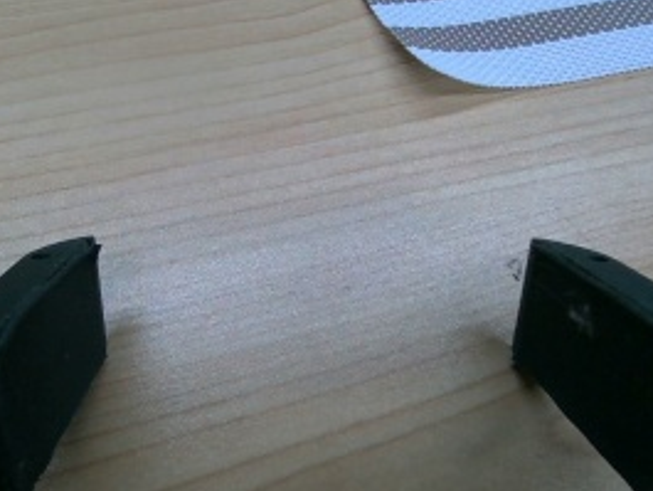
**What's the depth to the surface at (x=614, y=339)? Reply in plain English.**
Close to 7.7 centimeters.

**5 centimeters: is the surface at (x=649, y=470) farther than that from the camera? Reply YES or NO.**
YES

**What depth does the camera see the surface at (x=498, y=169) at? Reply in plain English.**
It's roughly 12.9 centimeters from the lens.

